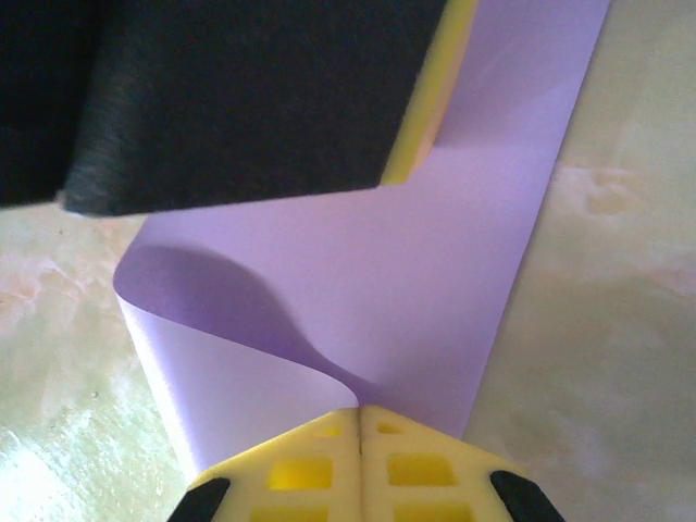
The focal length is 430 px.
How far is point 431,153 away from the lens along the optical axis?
0.10 meters

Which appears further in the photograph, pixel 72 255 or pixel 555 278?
pixel 72 255

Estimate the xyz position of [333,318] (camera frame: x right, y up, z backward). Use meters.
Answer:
(-0.004, -0.014, -0.102)

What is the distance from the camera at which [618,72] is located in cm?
8.3

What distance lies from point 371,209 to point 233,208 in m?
0.04

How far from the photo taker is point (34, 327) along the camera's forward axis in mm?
143

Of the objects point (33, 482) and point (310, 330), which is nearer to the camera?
point (310, 330)

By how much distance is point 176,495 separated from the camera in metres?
0.12

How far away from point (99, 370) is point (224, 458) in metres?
0.05

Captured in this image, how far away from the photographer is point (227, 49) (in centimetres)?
4.0

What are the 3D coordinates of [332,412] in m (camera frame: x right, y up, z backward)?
(-0.004, -0.031, -0.087)

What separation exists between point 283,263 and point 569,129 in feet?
0.23

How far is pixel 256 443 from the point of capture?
0.11m

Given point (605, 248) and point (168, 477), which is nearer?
point (605, 248)

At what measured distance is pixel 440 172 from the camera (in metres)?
0.10

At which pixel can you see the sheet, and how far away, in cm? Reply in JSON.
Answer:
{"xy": [436, 272], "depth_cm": 9.5}

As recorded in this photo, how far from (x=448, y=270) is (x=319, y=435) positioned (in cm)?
4.4

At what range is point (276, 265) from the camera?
0.11 meters
